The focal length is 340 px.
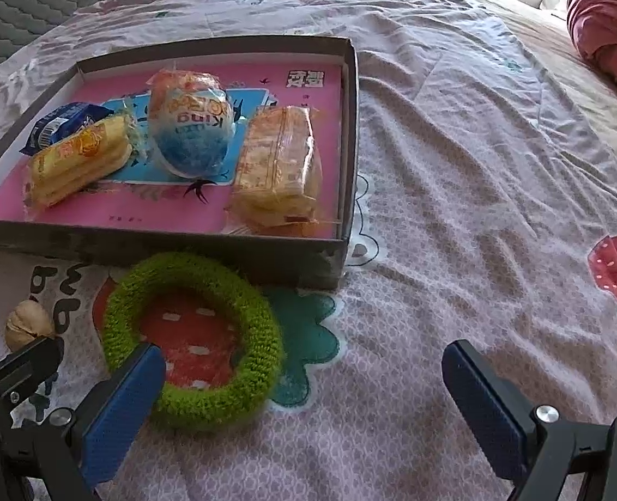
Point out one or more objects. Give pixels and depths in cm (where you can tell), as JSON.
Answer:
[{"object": "shallow dark box", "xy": [144, 242], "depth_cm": 13.8}, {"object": "fuzzy green ring", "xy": [200, 273]}]

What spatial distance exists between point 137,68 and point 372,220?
0.970 feet

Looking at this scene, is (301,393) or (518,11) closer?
(301,393)

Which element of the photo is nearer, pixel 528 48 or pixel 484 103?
pixel 484 103

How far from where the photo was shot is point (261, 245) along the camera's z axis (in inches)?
5.20

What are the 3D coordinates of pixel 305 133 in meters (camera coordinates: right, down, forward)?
(-0.002, -0.062, 0.170)

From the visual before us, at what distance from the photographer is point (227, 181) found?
19.0cm

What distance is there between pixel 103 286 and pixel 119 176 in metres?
0.08

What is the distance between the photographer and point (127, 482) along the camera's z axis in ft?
0.30

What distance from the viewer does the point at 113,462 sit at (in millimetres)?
64

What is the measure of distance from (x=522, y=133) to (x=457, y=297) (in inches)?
7.26

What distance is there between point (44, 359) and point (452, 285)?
0.638ft

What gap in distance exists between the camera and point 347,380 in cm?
12.5

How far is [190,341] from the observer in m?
0.14

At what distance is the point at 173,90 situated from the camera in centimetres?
16.3

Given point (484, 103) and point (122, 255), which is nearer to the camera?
point (122, 255)

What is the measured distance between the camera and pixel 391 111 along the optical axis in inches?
9.25

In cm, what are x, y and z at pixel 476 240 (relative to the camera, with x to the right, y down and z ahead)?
(9.0, -0.5, 16.5)
